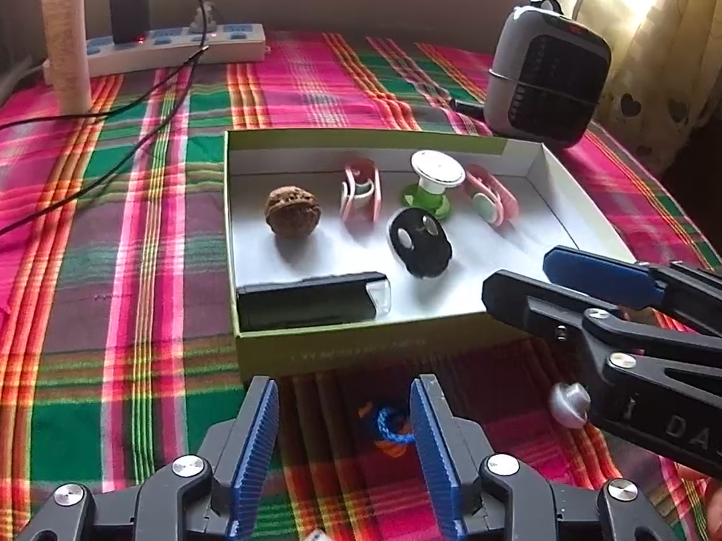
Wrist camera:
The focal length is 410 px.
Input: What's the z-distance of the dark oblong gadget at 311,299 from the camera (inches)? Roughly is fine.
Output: 7 in
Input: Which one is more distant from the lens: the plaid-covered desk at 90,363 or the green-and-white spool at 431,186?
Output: The green-and-white spool
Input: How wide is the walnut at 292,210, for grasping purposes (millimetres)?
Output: 30 mm
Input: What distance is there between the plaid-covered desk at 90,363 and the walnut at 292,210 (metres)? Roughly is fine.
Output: 0.13 m
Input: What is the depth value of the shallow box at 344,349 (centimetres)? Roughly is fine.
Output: 17 cm
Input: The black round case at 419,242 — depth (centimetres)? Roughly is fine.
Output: 21 cm
